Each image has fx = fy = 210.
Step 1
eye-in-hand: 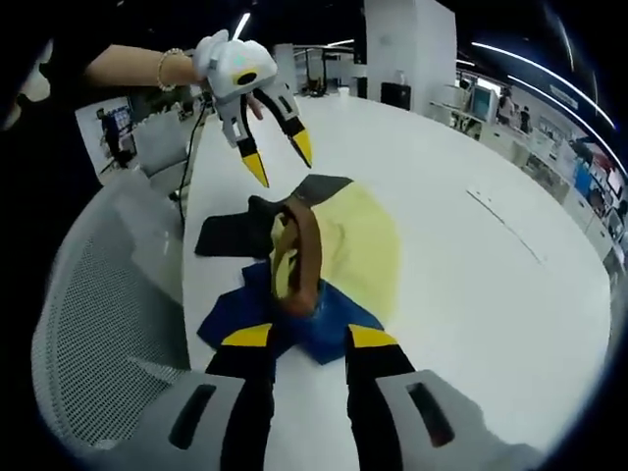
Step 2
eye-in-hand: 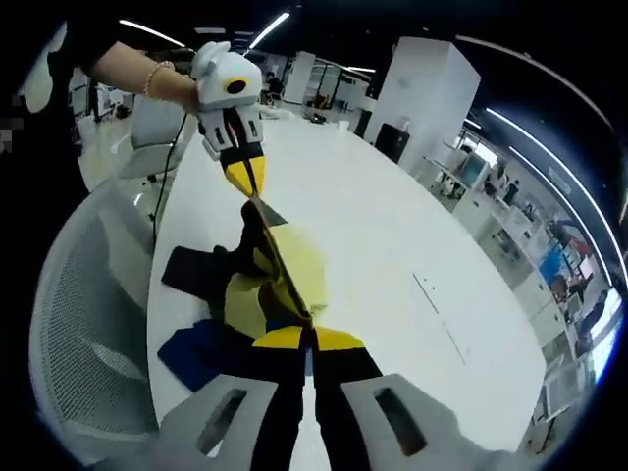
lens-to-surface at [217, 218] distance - 43.8 centimeters
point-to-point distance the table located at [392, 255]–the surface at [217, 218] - 44.3 centimeters
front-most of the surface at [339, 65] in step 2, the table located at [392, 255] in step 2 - the table located at [392, 255] in step 2
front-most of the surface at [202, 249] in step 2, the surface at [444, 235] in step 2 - the surface at [202, 249] in step 2
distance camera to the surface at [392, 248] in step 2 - 53.4 centimeters
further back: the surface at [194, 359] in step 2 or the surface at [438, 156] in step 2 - the surface at [438, 156] in step 2
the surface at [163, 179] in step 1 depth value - 136.5 centimeters
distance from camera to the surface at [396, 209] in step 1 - 32.7 centimeters
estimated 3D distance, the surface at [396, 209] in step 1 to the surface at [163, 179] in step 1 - 176.4 centimeters
